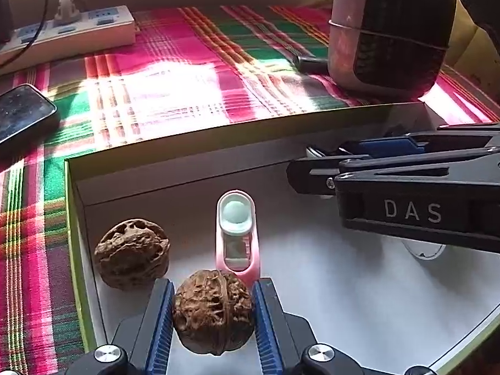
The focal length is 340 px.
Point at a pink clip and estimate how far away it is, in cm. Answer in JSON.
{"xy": [237, 250], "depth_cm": 13.7}
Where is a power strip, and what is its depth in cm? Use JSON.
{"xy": [103, 29], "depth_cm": 29.7}
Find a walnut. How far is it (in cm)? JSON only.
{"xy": [212, 314], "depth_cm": 10.2}
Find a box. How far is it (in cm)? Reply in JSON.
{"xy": [390, 309], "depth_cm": 14.2}
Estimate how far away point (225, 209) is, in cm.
15.0
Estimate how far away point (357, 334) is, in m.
0.134
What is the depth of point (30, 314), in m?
0.134
